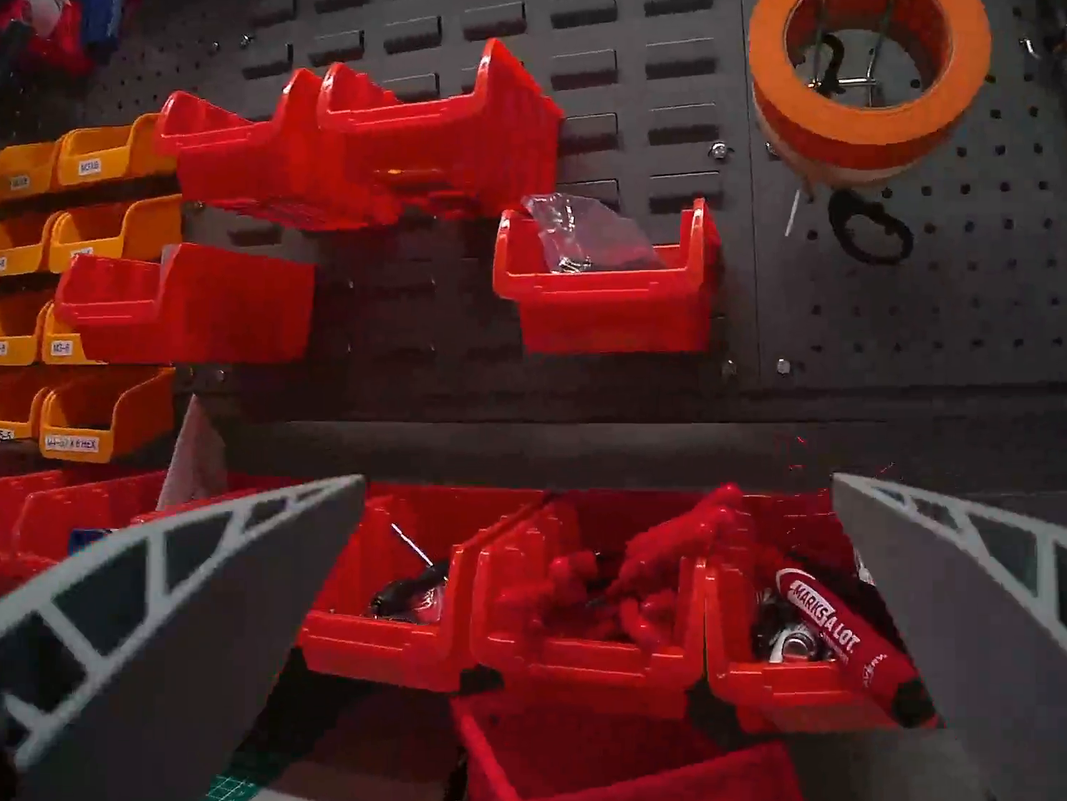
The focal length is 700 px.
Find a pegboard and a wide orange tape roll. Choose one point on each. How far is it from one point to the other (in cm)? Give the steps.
Pegboard: at (608, 1), depth ≈ 51.9 cm
Wide orange tape roll: at (939, 20), depth ≈ 33.0 cm
Offset across the image ≈ 18.5 cm
Depth offset = 51.9 - 33.0 = 18.9 cm
Straight-line distance = sqrt(offset across the image^2 + depth offset^2) = sqrt(18.5^2 + 18.9^2) = 26.4 cm
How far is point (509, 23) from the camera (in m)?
0.539
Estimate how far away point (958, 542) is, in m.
0.079
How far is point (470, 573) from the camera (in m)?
0.318
